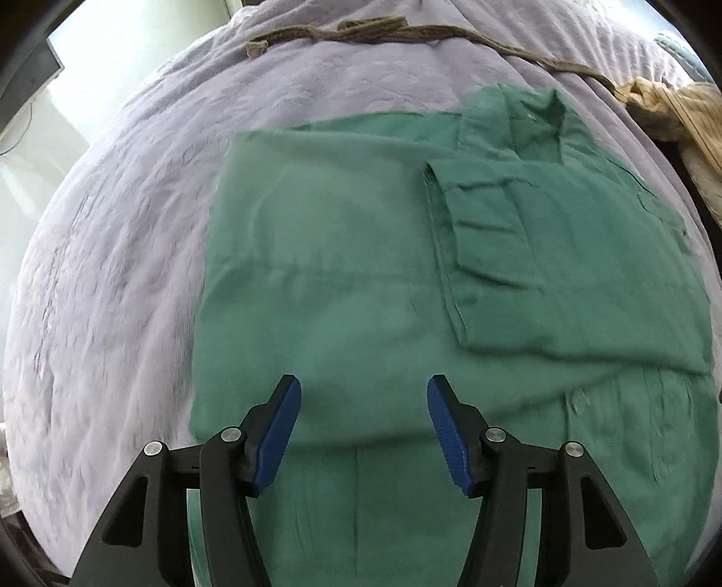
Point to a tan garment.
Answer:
[672, 114]

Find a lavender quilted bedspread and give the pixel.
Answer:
(113, 271)

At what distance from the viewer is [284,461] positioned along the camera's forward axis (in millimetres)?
125

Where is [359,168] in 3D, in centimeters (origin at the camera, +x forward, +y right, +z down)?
(17.2, -0.2, -9.4)

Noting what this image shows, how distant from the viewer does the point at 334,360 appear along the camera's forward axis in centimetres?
13.7

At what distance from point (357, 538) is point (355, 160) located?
23.1 centimetres

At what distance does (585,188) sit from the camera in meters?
0.164

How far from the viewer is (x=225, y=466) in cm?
6.2

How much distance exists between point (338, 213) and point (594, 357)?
0.189m

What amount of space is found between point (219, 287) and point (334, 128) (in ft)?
0.498

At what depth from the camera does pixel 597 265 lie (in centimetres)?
14.7

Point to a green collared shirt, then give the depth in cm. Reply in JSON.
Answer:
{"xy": [361, 279], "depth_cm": 15.2}

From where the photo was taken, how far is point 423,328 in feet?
0.474

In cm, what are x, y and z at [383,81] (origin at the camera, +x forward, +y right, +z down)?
(23.5, 2.4, -25.0)

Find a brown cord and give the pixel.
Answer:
(383,33)

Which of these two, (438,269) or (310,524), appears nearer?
(310,524)

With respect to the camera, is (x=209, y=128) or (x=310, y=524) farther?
(x=209, y=128)

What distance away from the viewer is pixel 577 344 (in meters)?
0.134

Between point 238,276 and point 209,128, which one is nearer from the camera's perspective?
point 238,276

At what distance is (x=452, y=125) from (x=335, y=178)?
0.393 feet

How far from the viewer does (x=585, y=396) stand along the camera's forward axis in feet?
0.411
